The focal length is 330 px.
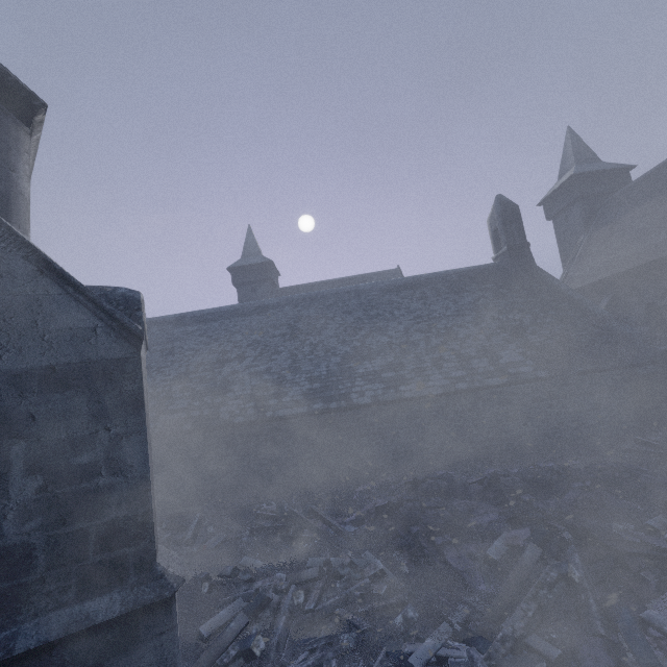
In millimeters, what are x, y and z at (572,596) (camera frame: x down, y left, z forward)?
(4072, -3701, 5160)

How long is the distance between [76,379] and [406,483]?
371 inches

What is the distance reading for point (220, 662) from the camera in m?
4.47

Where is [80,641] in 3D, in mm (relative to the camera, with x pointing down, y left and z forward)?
(2678, 2198, 2900)

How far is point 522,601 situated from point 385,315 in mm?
13001

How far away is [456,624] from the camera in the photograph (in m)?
4.89

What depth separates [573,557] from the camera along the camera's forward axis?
568cm

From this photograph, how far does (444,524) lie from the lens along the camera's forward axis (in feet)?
23.1

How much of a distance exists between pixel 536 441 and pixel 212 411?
12356 millimetres

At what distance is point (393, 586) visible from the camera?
5.54 metres

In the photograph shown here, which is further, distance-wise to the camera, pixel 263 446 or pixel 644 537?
pixel 263 446

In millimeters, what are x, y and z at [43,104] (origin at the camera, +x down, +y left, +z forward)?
(-2582, 3276, 3764)

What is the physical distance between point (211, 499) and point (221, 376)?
16.6ft

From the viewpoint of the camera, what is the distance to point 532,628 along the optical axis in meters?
4.60

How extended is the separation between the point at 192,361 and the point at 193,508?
6.59 meters

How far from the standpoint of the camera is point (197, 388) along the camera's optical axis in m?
14.4

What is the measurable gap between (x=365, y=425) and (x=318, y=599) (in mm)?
7075

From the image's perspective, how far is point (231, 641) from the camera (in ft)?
16.2

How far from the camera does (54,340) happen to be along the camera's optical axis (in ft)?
10.8

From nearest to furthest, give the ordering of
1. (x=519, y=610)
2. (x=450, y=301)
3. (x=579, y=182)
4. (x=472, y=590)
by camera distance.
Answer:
(x=519, y=610), (x=472, y=590), (x=450, y=301), (x=579, y=182)

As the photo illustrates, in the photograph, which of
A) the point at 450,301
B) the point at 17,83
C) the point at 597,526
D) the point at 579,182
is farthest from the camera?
the point at 579,182

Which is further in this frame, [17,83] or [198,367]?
[198,367]

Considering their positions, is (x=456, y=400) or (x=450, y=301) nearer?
(x=456, y=400)
